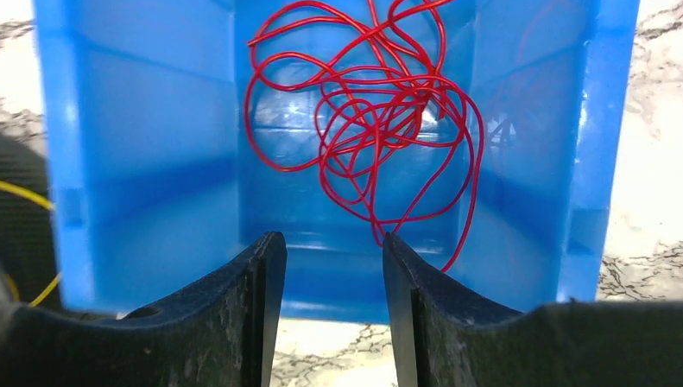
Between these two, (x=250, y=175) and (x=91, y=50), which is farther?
(x=250, y=175)

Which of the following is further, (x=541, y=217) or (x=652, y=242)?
(x=652, y=242)

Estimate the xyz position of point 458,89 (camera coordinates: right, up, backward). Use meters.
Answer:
(0.060, 0.053, -0.189)

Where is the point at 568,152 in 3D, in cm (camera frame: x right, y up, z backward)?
(5.8, 1.0, -9.4)

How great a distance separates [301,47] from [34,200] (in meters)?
0.180

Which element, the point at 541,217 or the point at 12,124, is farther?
the point at 12,124

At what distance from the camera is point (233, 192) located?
0.684ft

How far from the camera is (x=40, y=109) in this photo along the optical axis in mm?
223

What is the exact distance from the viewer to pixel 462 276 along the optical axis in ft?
0.628

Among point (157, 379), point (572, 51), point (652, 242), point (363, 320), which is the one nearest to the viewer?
point (157, 379)

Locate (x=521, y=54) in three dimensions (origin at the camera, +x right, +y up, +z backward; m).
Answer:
(0.062, 0.048, -0.129)

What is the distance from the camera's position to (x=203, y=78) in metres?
0.168

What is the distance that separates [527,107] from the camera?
0.121m

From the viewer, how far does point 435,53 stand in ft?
0.627

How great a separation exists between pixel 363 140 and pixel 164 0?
10.9 cm

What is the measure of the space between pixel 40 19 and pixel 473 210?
0.564 feet

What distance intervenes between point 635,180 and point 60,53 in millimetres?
253

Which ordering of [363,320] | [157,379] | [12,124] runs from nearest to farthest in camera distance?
[157,379] < [363,320] < [12,124]

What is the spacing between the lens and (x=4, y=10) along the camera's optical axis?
21.4 centimetres

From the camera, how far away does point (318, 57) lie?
0.198 metres

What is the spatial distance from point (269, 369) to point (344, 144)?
0.391 feet

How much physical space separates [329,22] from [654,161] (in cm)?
18.6

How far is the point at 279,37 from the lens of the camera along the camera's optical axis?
19.8 centimetres
